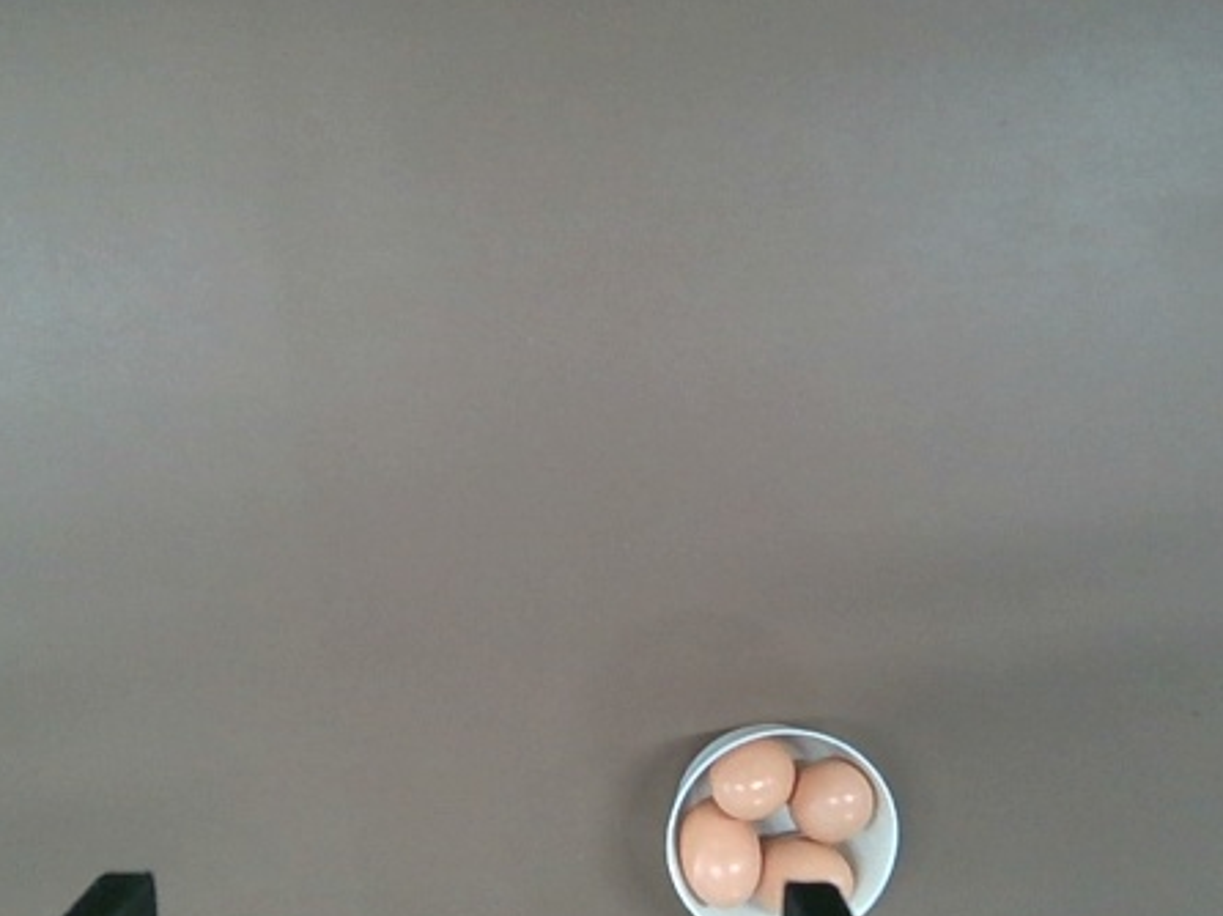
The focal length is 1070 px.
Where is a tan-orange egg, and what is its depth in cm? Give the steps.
Pixel: (796, 857)
Opposite edges: (764, 876), (845, 861)
Size in the image = √((845 - 764)² + (876 - 861)²) = 82 px
Real size ≈ 4.3 cm
Depth = focal length · real size / size in the image = 1070 · 4.3 / 82 = 56.1 cm
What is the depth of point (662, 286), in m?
0.547
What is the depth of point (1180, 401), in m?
0.562
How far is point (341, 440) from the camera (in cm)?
55.2
